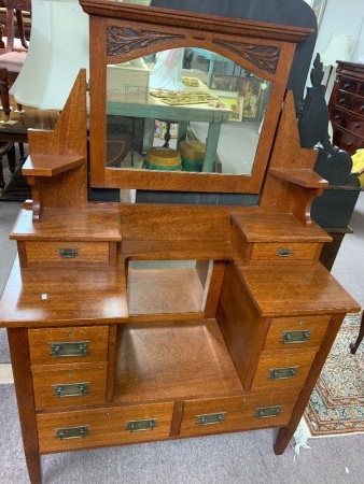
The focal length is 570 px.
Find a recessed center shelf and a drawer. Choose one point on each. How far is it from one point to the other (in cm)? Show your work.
Recessed center shelf: at (172, 361), depth ~ 219.6 cm
Drawer: at (103, 427), depth ~ 203.1 cm
Difference in the image plane ~ 31.2 cm
Depth difference = 219.6 - 203.1 = 16.5 cm
Total distance = sqrt(difference in the image plane**2 + depth difference**2) = sqrt(31.2**2 + 16.5**2) = 35.3 cm
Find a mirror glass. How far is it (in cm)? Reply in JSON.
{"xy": [183, 112], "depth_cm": 199.8}
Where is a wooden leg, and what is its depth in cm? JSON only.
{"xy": [308, 386], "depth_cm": 212.7}
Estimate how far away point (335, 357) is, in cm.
287.5
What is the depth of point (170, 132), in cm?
203.4
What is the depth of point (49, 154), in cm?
193.4
